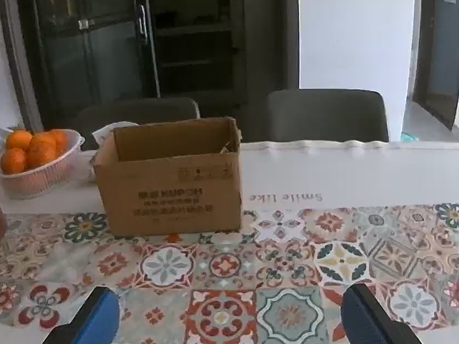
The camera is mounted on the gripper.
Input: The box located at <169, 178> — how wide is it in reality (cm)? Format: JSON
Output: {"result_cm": 22.8}
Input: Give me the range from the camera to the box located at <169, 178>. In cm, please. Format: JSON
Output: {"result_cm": 52.0}
